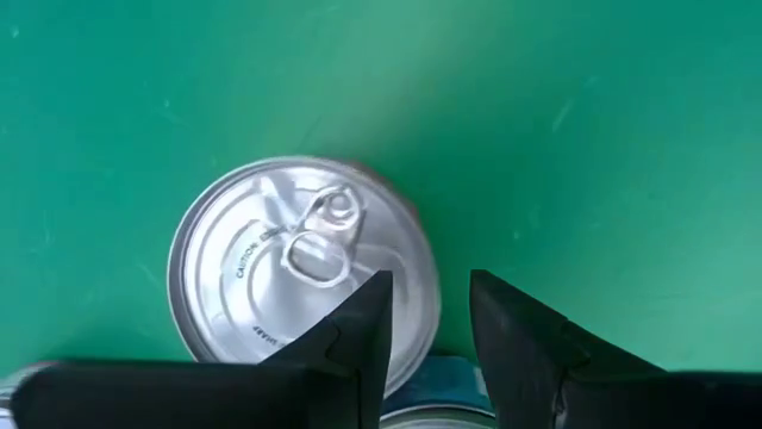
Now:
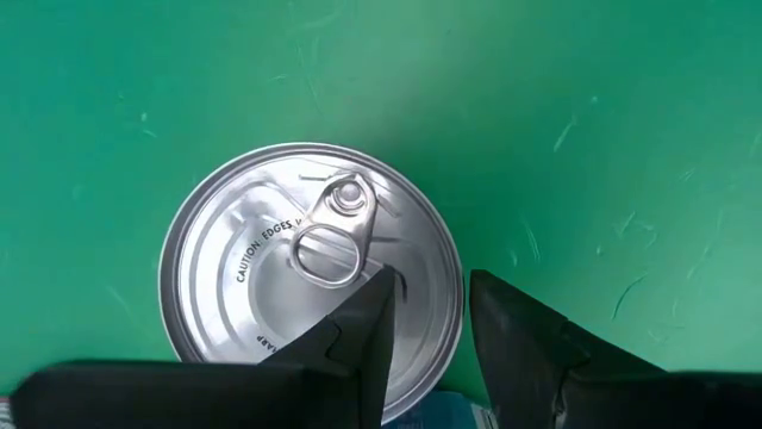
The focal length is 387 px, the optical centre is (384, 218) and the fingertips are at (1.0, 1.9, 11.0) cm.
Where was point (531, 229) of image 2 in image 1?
[531, 206]
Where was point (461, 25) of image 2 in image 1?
[457, 18]
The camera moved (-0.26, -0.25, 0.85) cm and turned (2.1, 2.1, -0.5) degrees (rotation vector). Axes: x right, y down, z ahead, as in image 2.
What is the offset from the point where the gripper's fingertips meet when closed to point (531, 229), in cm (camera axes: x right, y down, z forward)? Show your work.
In image 1: (531, 206)
Lens distortion: small
Without the rotation = (531, 206) rotated by (-2.1, -2.1, 0.5) degrees = (515, 221)
Disparity in x = 515 - 531 = -16 px
Pixels from centre = 515 - 384 = 131 px
Depth = (focal length * move right - pixels from centre * move ahead) / disparity = (387 * (-0.26) - 131 * 0.85) / (-16) = (-100.62 - 111.35) / (-16) = -211.97 / (-16) = 13.2 cm
Right of the camera = (x - centre x) * depth / focal length = (531 - 384) * 13.2 / 387 = 5.0 cm
Down from the camera = (y - centre y) * depth / focal length = (229 - 218) * 13.2 / 387 = 0.4 cm
From the fingertips = (right, down, depth) - fingertips = (5.0, 0.4, 13.2) - (1.0, 1.9, 11.0) = (4.0, -1.5, 2.2) cm
If I closed now, would that point be between the fingertips? no
